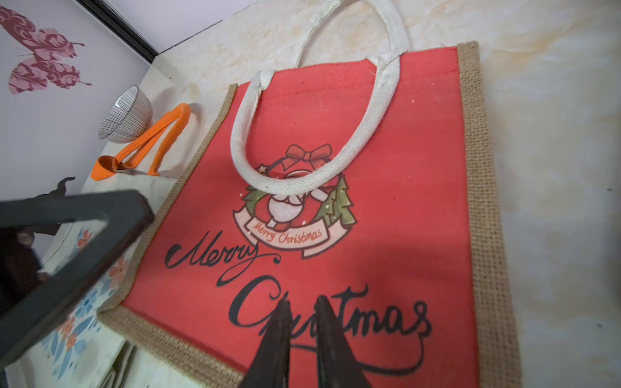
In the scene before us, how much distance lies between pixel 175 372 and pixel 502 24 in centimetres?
40.3

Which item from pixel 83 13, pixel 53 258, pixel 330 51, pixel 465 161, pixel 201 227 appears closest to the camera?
pixel 465 161

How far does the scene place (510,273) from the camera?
12.1 cm

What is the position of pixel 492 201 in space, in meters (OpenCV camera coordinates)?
(0.109, 0.008, 0.125)

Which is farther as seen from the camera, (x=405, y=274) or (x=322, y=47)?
(x=322, y=47)

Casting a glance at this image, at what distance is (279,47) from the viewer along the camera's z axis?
0.339 meters

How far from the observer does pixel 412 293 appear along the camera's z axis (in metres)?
0.120

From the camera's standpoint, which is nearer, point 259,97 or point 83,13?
point 259,97

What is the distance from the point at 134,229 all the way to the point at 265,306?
89mm

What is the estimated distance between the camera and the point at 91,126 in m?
0.582

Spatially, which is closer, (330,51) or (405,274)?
(405,274)

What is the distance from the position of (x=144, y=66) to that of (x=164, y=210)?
2.218ft

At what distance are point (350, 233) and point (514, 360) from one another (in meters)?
0.090

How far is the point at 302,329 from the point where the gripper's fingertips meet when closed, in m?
0.046

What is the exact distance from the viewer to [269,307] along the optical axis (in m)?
0.144

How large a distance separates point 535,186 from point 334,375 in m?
0.156

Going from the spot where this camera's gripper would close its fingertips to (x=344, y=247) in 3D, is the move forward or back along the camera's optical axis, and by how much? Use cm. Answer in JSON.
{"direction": "forward", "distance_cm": 4.8}

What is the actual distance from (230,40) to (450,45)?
0.404 meters

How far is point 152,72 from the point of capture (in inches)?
24.36

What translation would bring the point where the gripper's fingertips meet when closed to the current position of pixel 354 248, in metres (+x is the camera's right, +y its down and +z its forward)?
(0.033, -0.013, 0.046)

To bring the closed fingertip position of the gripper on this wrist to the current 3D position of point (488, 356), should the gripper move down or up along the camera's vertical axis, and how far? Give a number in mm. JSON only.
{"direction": "down", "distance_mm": 23}

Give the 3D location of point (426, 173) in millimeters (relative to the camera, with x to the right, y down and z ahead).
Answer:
(82, -8, 143)

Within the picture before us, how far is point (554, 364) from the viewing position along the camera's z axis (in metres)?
0.103

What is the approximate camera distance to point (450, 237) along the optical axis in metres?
0.125

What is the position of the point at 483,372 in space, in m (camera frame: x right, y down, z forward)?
(0.082, 0.079, 0.099)

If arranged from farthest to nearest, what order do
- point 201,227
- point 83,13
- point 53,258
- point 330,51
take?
point 83,13 → point 53,258 → point 330,51 → point 201,227

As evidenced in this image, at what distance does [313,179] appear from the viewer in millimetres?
168
